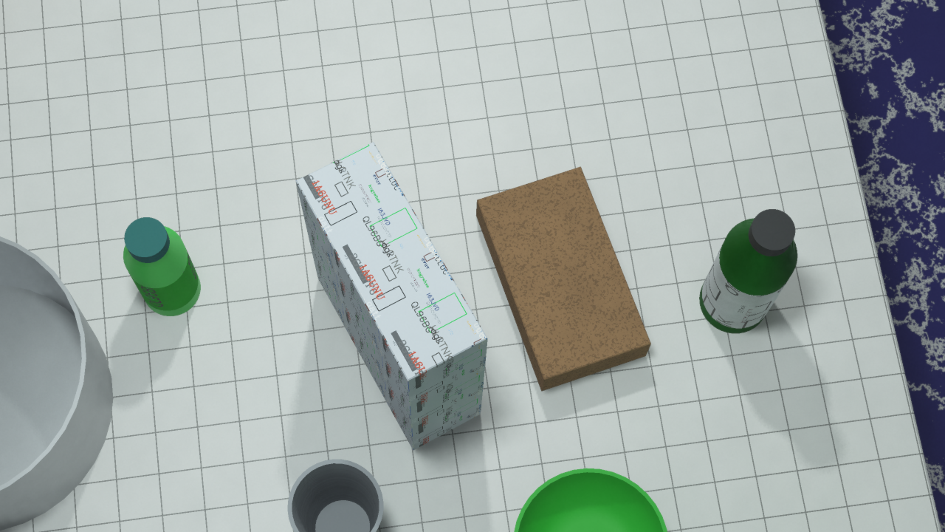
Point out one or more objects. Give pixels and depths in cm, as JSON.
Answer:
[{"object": "box", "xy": [394, 295], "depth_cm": 106.3}]

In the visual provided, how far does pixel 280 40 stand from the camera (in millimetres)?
1349

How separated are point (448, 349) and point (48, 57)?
1.608ft

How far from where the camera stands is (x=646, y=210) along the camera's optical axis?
4.290ft

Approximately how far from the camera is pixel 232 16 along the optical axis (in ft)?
4.45

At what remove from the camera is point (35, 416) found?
4.076ft

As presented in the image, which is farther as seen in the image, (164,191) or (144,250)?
(164,191)

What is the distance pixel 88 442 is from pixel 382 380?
21.7 centimetres

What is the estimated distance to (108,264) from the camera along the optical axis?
1286 millimetres

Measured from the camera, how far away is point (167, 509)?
122.6 centimetres

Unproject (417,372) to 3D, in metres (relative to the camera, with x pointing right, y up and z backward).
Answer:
(-0.035, -0.067, -1.047)

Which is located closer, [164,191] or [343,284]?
[343,284]

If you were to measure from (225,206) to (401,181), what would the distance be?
140 mm

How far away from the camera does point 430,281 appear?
41.97 inches

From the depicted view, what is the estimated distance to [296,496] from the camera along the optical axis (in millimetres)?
1148

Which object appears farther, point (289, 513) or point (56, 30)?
point (56, 30)

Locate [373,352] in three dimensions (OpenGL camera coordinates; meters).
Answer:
(-0.070, -0.060, -1.161)

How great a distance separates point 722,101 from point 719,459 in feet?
0.97
